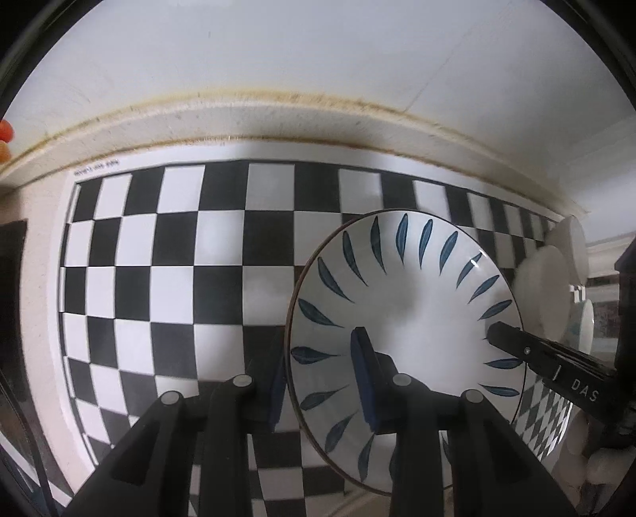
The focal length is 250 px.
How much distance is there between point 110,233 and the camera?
0.154 m

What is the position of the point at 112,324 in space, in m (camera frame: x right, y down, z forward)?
(-0.171, 0.044, 0.145)

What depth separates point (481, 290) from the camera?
0.167m

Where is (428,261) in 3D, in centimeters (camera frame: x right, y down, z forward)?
(8.3, -0.7, 17.0)

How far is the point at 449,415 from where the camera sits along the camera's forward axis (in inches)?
2.38

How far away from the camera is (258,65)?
12.6cm

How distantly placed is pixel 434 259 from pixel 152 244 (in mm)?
222

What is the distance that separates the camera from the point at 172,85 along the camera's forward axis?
0.409ft

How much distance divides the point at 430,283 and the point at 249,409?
15.3 centimetres

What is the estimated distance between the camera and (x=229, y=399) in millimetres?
67

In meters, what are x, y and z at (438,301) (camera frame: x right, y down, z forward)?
(0.093, 0.024, 0.171)

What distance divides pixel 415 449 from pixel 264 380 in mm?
56

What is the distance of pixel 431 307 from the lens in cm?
17.1

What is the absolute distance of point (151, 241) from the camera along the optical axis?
163mm

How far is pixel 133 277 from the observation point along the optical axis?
0.509 ft
